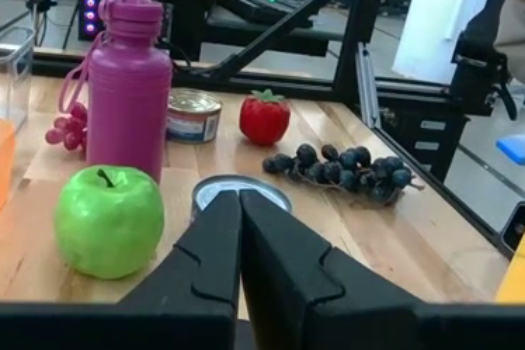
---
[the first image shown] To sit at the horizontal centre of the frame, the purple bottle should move right.
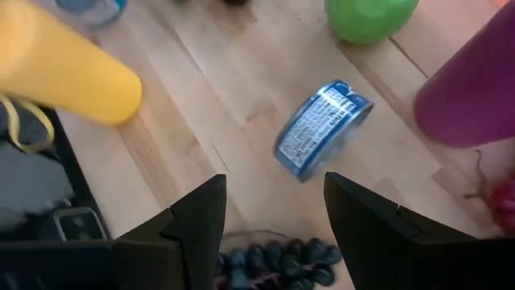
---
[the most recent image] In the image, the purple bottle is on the right.
